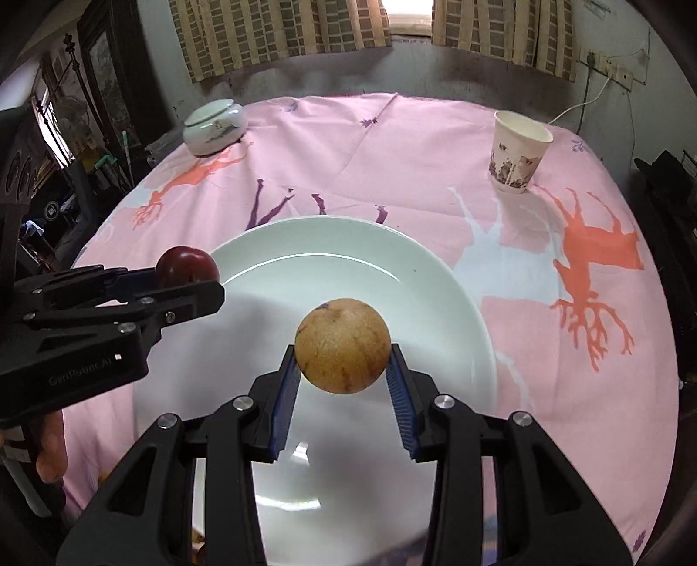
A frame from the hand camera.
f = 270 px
[request] Check: the surface at x=253, y=87 nearer than 52 cm to camera? Reply YES or NO.
[reply] NO
[request] Does the surface at x=232, y=73 sit beyond the 70 cm mark from the camera? Reply YES or NO.
[reply] YES
[request] Depth order question: does the surface at x=387, y=348 come after the surface at x=521, y=308 going away from the camera? Reply YES or NO.
[reply] NO
[request] Any idea how far the surface at x=339, y=484 is from the surface at x=521, y=308?
[reply] The direct distance between the surface at x=339, y=484 and the surface at x=521, y=308 works out to 18.2 cm.
[request] Please tell me the depth of the surface at x=339, y=484 as seen from the camera.
[reply] The image puts the surface at x=339, y=484 at a depth of 13.1 cm.
[request] How far away does the surface at x=396, y=312 sit from the point where this was shot?
[reply] Judging by eye, the surface at x=396, y=312 is 18.8 cm from the camera.
